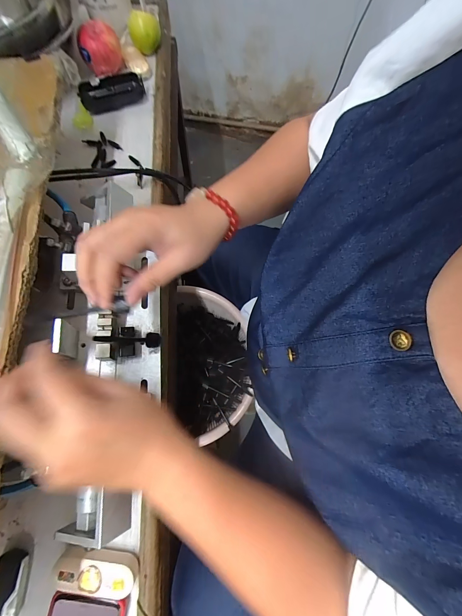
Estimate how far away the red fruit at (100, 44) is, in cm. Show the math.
Edge pixels: (92, 19), (106, 76)
Physical span ≈ 10.4 cm
Span in pixels = √((106 - 92)² + (76 - 19)²) = 59 px
Focal length ≈ 270 px
Distance = focal length · physical span / span in pixels = 270 · 10.4 / 59 = 47.6 cm
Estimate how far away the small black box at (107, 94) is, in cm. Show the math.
Edge pixels: (80, 101), (144, 86)
Physical span ≈ 11.6 cm
Span in pixels = √((144 - 80)² + (101 - 86)²) = 66 px
Distance = focal length · physical span / span in pixels = 270 · 11.6 / 66 = 47.5 cm
